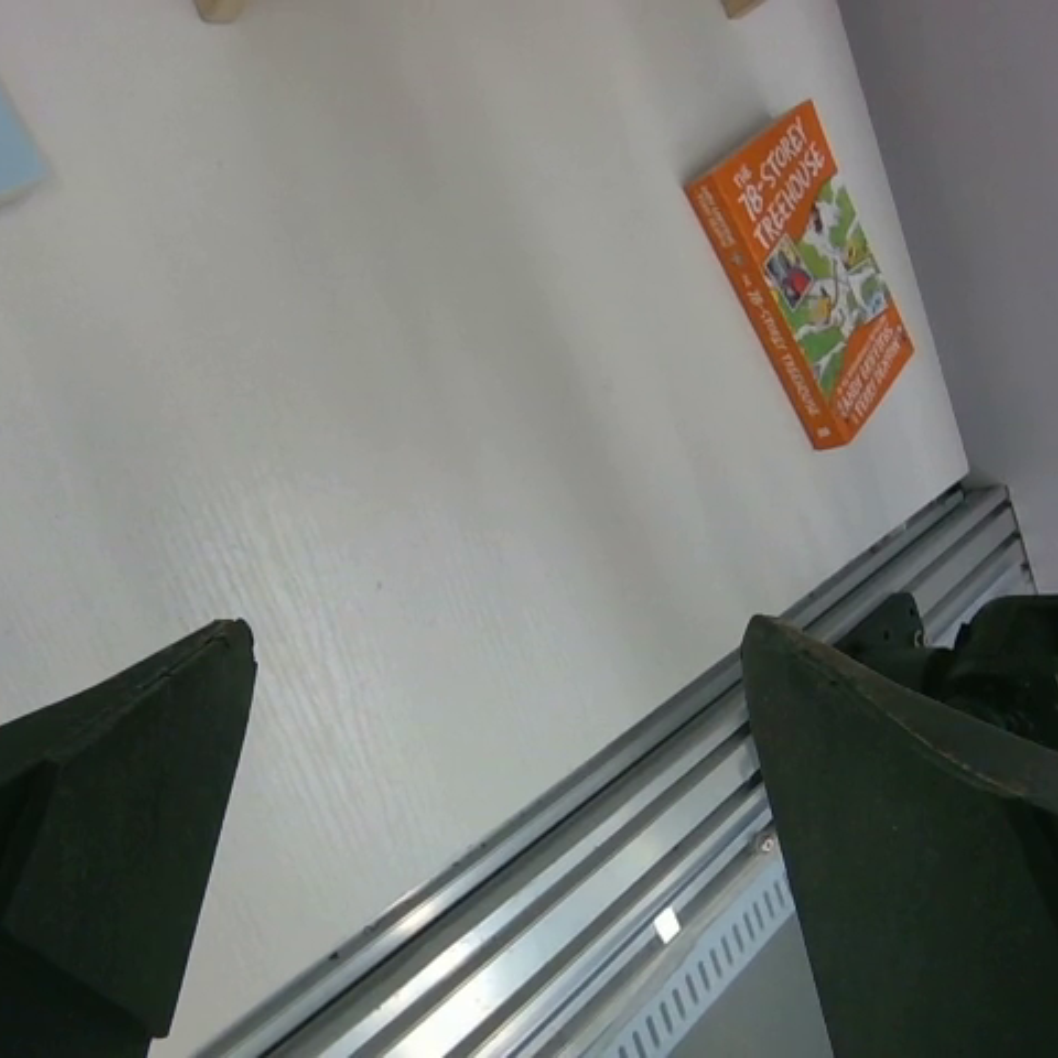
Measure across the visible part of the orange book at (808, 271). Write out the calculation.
True size ≈ 19.7 cm
Edges: (748, 144), (873, 409)
Size in the image = √((873 - 748)² + (409 - 144)²) = 293 px
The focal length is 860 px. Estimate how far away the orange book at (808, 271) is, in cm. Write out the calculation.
Distance = focal length × true size / size in the image = 860 × 19.7 / 293 = 57.8 cm
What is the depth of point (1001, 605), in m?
0.49
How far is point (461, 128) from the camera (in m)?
0.43
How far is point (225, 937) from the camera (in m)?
0.32
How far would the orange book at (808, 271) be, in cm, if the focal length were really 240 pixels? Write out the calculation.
Distance = focal length × true size / size in the image = 240 × 19.7 / 293 = 16.1 cm
